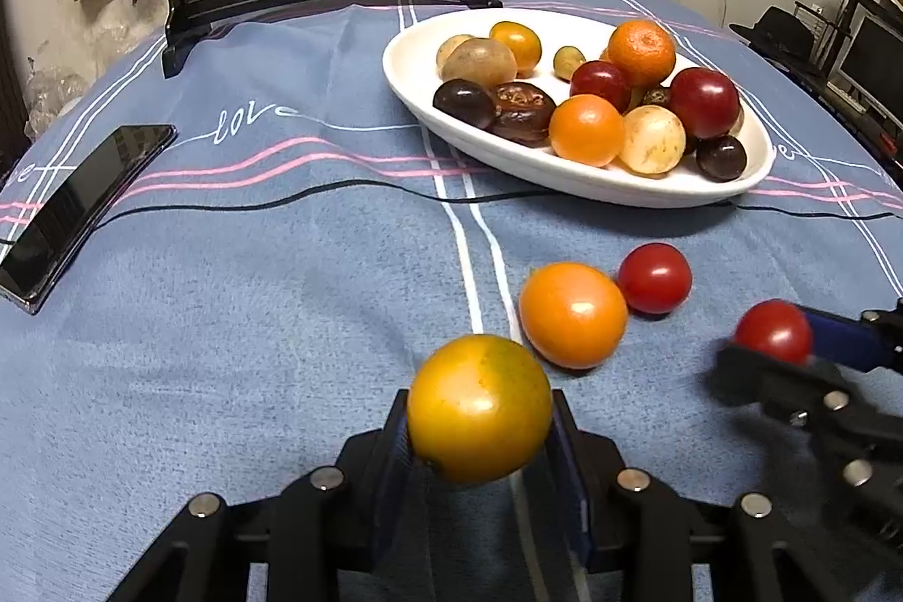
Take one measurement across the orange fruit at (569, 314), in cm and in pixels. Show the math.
True size ≈ 3.7 cm
Edges: (521, 290), (621, 340)
Size in the image = sqrt((621 - 521)^2 + (340 - 290)^2) = 112 px
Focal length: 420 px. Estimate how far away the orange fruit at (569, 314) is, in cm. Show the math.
Distance = focal length * true size / size in the image = 420 * 3.7 / 112 = 13.9 cm
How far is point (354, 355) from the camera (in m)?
0.14
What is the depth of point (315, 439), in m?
0.12
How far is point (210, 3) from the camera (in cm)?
30.4
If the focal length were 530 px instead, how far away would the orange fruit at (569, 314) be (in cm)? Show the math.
Distance = focal length * true size / size in the image = 530 * 3.7 / 112 = 17.5 cm
